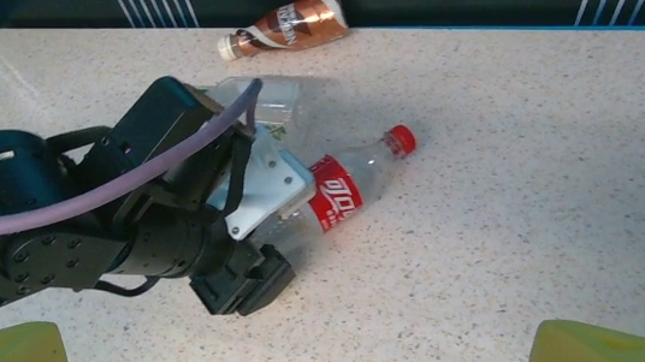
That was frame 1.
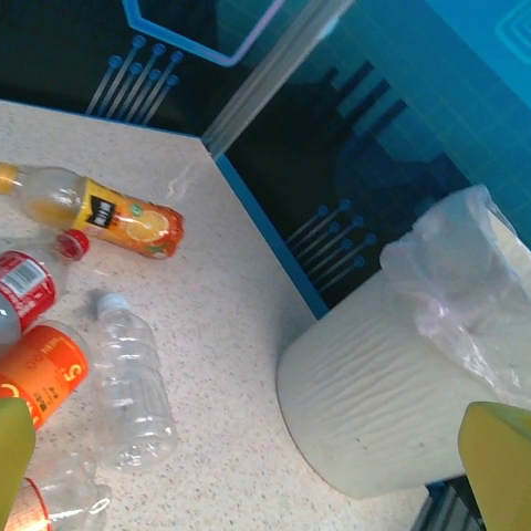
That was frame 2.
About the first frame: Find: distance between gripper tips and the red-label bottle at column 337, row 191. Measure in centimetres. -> 33.4 cm
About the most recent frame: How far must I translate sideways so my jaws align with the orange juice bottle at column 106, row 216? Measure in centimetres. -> 14.9 cm left
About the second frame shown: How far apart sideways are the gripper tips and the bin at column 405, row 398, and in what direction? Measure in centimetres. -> 15.3 cm right
